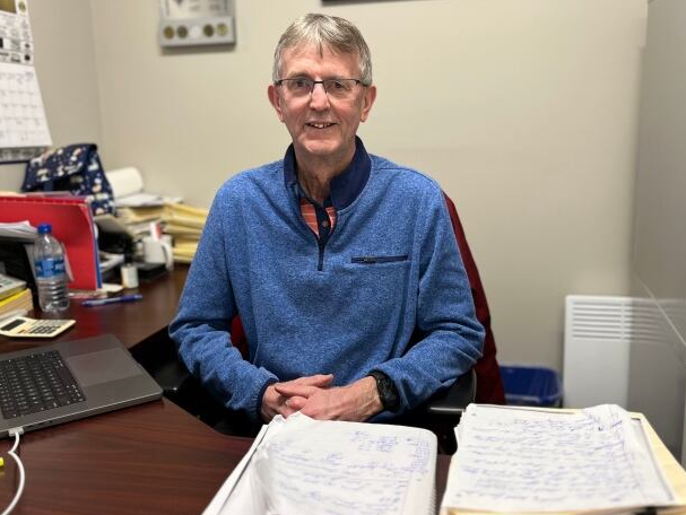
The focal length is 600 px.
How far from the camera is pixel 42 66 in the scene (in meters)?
2.09

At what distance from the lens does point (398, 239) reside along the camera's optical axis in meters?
1.31

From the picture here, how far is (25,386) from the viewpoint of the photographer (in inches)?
45.2

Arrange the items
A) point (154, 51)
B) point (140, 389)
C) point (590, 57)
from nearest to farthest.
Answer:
point (140, 389) → point (590, 57) → point (154, 51)

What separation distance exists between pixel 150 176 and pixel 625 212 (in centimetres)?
180

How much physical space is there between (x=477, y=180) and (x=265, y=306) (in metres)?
1.10

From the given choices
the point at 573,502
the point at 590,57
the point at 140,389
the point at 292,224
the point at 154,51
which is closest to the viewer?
the point at 573,502

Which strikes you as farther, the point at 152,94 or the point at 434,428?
the point at 152,94

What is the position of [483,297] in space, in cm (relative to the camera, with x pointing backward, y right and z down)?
(-159, 37, 11)

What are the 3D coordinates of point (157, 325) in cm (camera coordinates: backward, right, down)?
(-156, -47, 17)

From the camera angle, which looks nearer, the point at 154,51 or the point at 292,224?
the point at 292,224

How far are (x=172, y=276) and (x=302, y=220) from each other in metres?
0.90

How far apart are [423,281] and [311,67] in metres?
0.52

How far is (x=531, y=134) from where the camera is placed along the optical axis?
204 cm

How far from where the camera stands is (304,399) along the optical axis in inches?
46.7

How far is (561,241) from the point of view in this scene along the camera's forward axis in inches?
82.4

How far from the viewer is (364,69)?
131 centimetres

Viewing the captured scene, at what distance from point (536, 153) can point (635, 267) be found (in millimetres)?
510

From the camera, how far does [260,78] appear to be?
2238 millimetres

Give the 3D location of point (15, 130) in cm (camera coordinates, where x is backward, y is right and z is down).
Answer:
(-197, -106, -41)

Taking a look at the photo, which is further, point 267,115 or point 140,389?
point 267,115

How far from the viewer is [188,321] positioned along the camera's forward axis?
54.4 inches

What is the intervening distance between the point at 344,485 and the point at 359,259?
0.63 m
